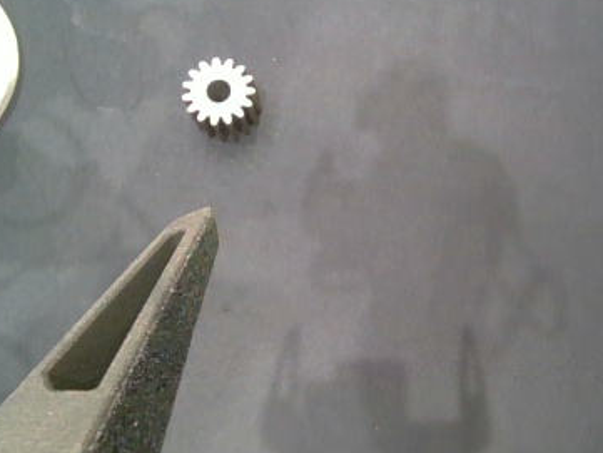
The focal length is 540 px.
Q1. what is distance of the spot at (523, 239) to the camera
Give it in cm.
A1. around 32.3 centimetres

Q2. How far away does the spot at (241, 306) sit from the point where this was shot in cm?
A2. around 33.0 centimetres

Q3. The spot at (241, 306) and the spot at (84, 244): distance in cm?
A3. around 10.2 centimetres

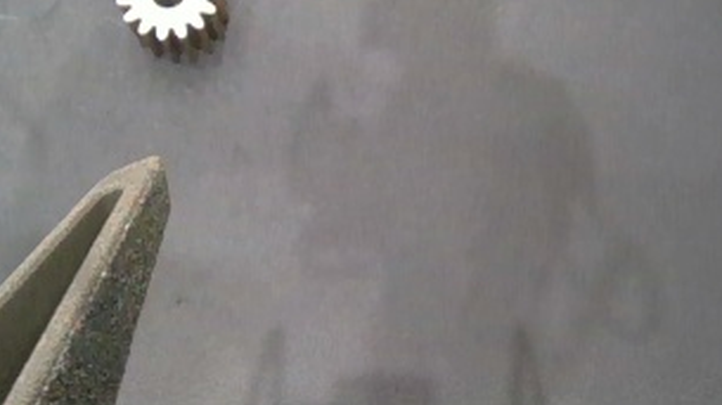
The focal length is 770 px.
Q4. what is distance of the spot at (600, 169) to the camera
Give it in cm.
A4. around 33.8 centimetres

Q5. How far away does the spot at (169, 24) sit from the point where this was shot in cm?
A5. around 32.0 centimetres

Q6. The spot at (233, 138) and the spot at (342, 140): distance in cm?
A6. around 4.7 centimetres

